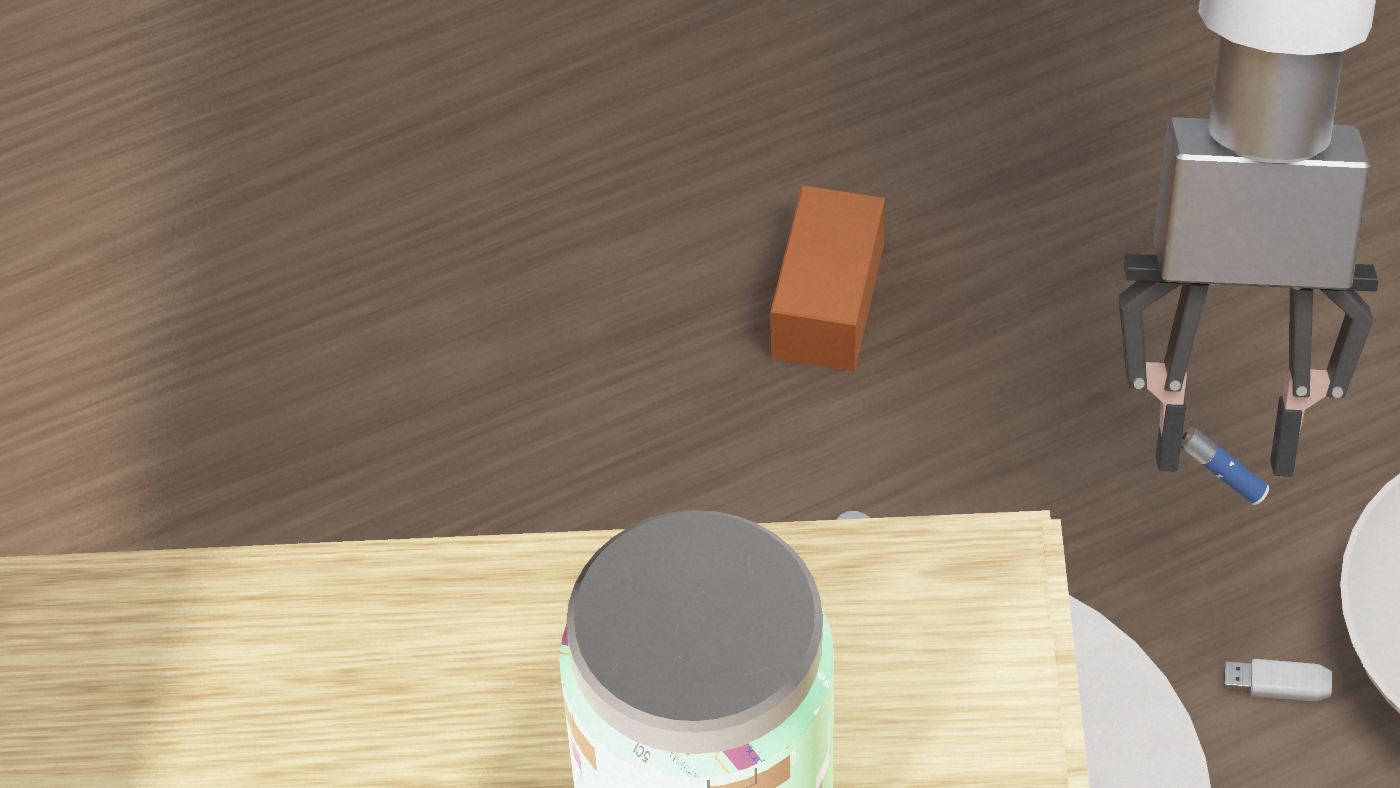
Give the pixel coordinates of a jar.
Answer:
(698,660)

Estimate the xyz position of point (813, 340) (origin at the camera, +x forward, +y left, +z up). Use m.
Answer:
(1.688, -0.054, 0.025)

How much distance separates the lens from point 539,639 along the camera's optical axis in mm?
1017

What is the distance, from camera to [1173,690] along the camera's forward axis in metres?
1.582

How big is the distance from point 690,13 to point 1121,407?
1.058 ft

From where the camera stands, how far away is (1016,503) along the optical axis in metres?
1.660

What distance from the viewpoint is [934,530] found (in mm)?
1034

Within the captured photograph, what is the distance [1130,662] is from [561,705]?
633 millimetres

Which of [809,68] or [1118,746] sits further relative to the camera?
[809,68]

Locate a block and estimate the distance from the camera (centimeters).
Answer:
[827,278], 168.5 centimeters

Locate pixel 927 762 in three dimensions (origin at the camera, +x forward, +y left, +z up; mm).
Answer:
(991, -64, -103)

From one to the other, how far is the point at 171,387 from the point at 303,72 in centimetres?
20.0

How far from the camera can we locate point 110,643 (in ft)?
3.346

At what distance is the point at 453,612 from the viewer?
1023 mm

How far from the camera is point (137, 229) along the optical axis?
1.763 meters

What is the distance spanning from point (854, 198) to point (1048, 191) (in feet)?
0.362

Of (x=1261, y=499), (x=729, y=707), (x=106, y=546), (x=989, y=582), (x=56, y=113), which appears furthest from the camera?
(x=56, y=113)

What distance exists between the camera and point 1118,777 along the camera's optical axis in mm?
1568

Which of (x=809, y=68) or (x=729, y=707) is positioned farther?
(x=809, y=68)
